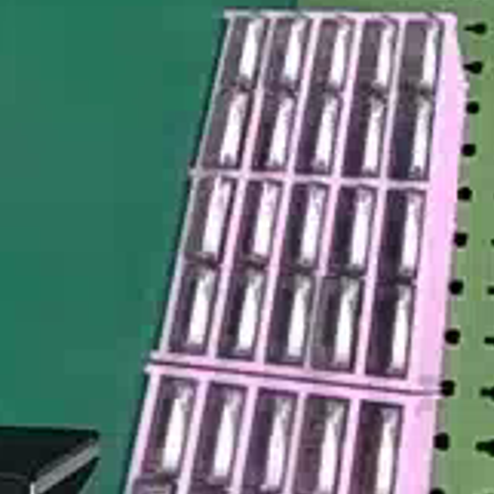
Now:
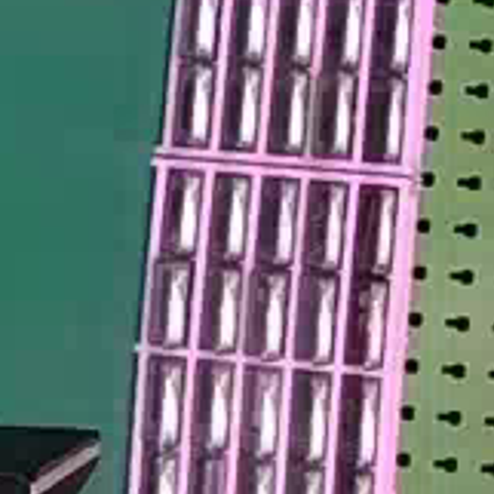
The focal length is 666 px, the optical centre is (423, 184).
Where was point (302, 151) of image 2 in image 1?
[301, 362]
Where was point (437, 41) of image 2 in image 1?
[458, 238]
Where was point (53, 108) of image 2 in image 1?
[33, 320]
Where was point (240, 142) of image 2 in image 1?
[238, 349]
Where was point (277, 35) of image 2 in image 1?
[284, 237]
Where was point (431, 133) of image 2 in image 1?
[451, 336]
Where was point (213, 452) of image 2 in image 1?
out of view
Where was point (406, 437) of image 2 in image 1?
out of view
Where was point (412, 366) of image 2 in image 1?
out of view
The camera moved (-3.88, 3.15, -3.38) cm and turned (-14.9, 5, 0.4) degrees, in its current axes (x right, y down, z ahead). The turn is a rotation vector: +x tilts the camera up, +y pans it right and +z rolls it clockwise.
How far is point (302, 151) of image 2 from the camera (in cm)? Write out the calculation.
In image 1: (301, 362)
Lens distortion: small
Corrected for the turn = (301, 362) rotated by (14.9, -5, -0.4) degrees = (245, 187)
Parallax in x = 245 - 302 = -57 px
Pixels from centre = 245 - 423 = -178 px
Depth = (focal length * move right - pixels from centre * move ahead) / parallax = (666 * (-3.88) - (-178) * (-3.38)) / (-57) = (-2584.08 - 601.64) / (-57) = -3185.72 / (-57) = 55.9 cm
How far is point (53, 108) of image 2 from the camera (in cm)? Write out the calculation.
In image 1: (33, 320)
Lens distortion: too large to triangulate
Depth by eye ≈ 44.4 cm
